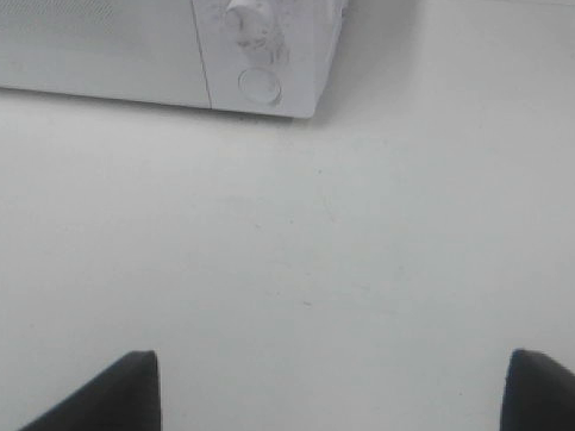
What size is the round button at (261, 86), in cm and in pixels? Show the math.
Actual span ≈ 3.5 cm
Endpoints: (239, 86), (280, 86)
Apparent span = 280 - 239 = 41 px
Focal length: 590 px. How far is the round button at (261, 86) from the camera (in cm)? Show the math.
Distance = focal length * actual span / apparent span = 590 * 3.5 / 41 = 50.4 cm
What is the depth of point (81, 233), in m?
0.460
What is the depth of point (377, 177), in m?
0.496
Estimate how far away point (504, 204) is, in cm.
47.7
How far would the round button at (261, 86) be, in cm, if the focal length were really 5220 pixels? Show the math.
Distance = focal length * actual span / apparent span = 5220 * 3.5 / 41 = 445.6 cm
